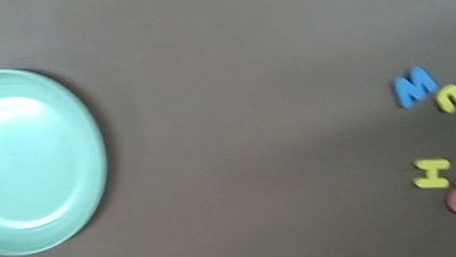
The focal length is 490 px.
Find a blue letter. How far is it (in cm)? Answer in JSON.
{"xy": [410, 91], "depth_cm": 50.2}
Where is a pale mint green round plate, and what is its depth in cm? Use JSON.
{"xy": [10, 155], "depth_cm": 53.1}
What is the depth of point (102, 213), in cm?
54.1
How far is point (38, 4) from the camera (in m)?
0.51
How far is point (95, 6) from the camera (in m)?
0.51
